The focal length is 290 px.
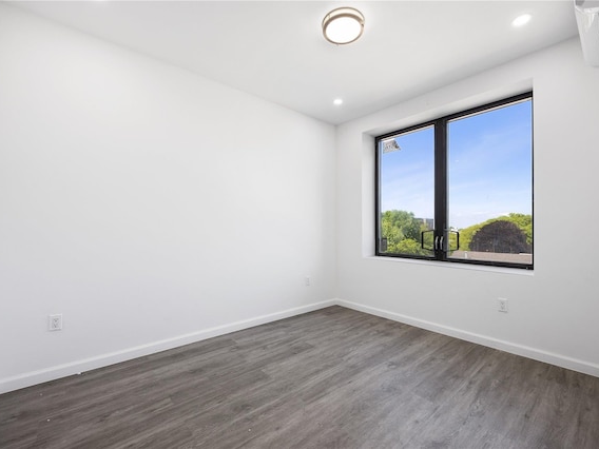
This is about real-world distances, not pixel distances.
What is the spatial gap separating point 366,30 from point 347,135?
6.64 ft

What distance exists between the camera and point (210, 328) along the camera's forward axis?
3.10m

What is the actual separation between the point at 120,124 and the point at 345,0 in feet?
6.88

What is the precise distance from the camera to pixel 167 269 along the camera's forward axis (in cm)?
282

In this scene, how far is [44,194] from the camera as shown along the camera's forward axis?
2.24 m

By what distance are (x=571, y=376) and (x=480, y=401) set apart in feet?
3.06

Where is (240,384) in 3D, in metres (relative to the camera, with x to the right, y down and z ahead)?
(-0.44, 1.21, 2.18)

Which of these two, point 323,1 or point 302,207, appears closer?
point 323,1

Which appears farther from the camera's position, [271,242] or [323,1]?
[271,242]

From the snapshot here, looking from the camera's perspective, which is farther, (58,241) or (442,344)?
(442,344)

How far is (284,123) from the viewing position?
3800 millimetres

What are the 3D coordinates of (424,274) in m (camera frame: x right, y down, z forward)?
(1.47, 0.59, 3.34)

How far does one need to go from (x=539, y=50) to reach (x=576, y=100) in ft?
1.92

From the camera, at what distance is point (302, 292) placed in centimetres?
397

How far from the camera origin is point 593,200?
2216mm

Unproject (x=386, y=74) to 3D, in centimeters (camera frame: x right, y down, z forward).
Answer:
(91, -156, 296)

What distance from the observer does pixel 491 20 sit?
218 cm

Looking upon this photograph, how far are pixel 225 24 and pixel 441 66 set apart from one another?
2.06 metres

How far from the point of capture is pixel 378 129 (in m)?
3.96

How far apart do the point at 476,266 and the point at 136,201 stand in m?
3.48

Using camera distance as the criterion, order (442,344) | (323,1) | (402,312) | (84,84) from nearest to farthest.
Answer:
1. (323,1)
2. (84,84)
3. (442,344)
4. (402,312)

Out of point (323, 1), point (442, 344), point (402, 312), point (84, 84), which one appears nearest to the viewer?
point (323, 1)

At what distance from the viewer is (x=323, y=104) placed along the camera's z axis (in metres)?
3.71
